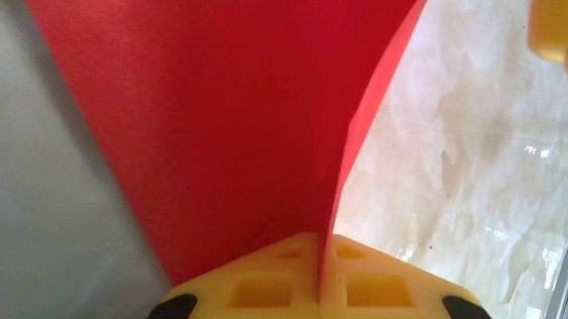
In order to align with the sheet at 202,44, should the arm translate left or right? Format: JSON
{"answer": "left"}

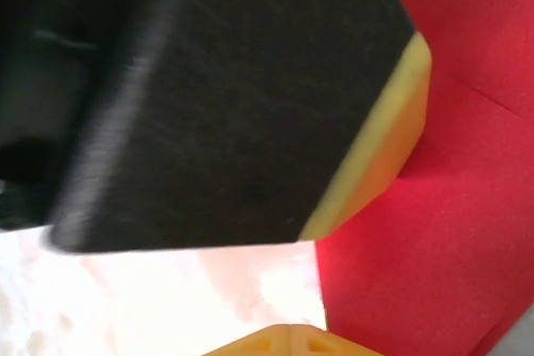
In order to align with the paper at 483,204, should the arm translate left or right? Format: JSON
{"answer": "right"}

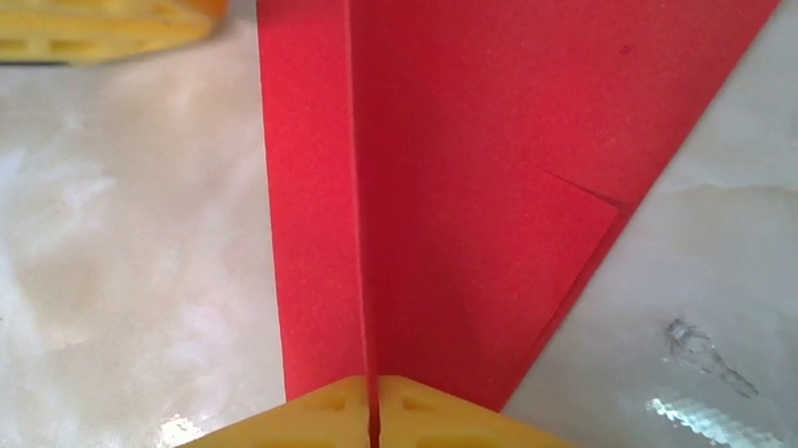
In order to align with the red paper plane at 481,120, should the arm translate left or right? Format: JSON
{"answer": "right"}

